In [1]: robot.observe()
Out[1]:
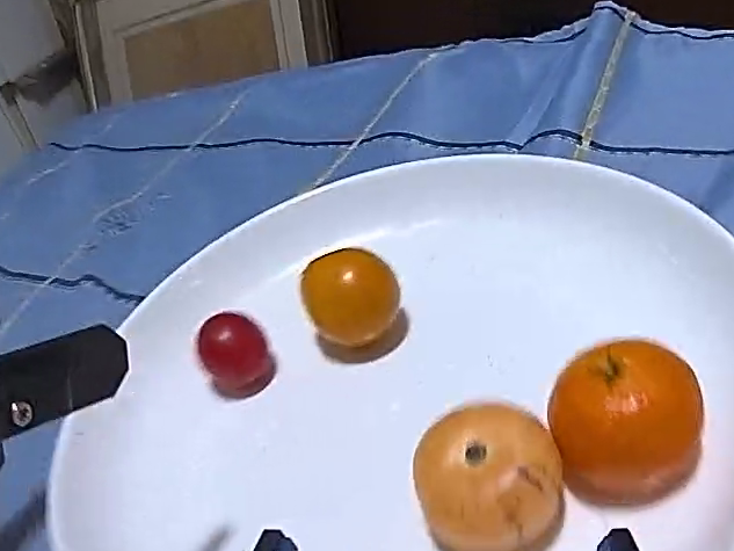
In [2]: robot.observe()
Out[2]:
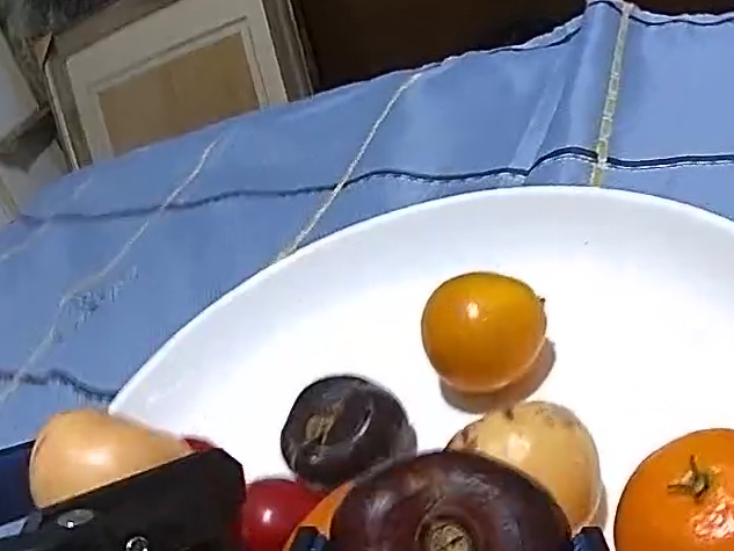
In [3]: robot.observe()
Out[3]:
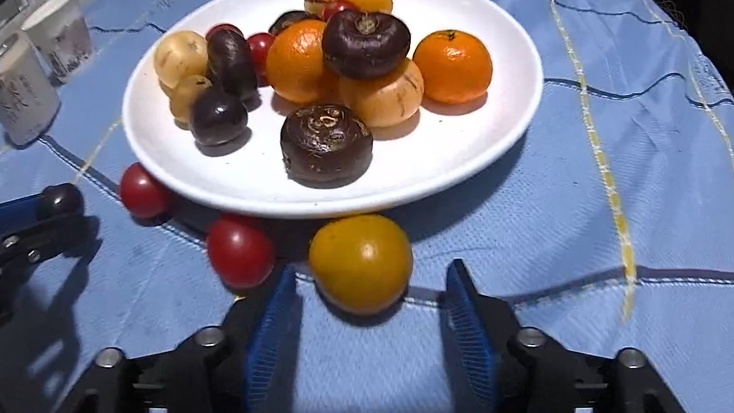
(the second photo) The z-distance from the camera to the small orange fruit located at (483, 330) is 20.8 cm.
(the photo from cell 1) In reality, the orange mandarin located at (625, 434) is 4.3 cm wide.
